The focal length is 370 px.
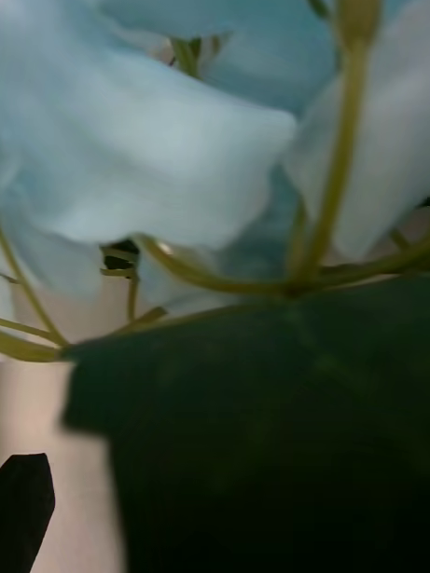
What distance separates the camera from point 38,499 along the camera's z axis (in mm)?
113

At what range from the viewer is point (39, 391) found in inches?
5.01

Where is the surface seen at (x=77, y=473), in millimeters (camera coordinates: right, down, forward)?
(-49, 67, 131)

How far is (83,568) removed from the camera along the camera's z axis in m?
0.136

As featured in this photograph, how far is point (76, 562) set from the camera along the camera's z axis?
0.136m

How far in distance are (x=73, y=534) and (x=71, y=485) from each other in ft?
0.065

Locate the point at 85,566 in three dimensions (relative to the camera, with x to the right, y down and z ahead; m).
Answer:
(-0.048, 0.105, 0.136)

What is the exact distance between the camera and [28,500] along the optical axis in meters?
0.108

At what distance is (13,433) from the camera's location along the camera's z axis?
0.426 ft

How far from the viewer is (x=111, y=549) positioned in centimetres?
13.4

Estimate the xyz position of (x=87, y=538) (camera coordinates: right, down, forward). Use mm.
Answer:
(-47, 93, 134)

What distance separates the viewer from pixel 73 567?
0.136 meters

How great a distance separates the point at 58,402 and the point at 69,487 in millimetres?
33

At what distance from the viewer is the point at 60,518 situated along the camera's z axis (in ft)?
0.438
